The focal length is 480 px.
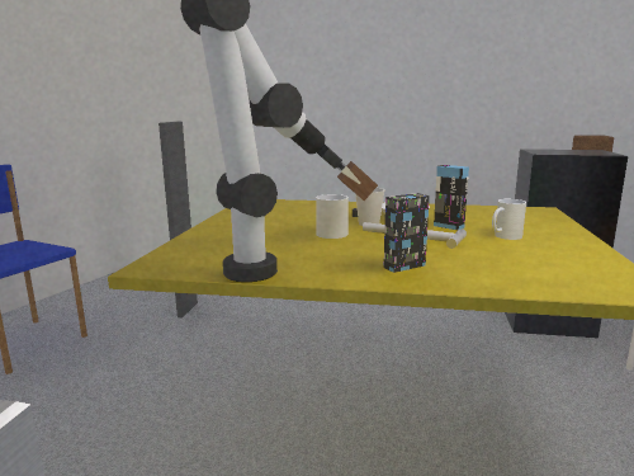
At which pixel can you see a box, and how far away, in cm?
(450, 197), 139.4 cm

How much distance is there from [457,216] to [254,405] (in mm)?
1101

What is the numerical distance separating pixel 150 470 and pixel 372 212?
1.097 meters

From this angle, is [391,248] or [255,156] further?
[391,248]

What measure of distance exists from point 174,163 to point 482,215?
1621 mm

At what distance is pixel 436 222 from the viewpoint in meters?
1.443

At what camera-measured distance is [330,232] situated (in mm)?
1326

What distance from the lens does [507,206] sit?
1.284 metres

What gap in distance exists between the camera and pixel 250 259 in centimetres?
102.4

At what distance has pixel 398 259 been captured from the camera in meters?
1.057

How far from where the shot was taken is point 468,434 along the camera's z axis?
1713 millimetres

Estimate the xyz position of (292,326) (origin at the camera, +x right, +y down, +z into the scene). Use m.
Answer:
(-0.130, 0.471, 2.567)

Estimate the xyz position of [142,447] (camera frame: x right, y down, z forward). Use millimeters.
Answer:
(-602, 723, 1689)

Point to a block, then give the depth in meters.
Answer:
[362, 178], 1.207 meters

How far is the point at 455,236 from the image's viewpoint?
4.073 feet

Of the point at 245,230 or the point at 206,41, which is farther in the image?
the point at 245,230

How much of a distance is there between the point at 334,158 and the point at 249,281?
33.8cm

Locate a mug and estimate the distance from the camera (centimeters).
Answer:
[331, 216], 131.3 centimeters

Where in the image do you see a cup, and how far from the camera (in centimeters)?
(370, 207), 143.0 centimeters

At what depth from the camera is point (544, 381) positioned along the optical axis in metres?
2.028
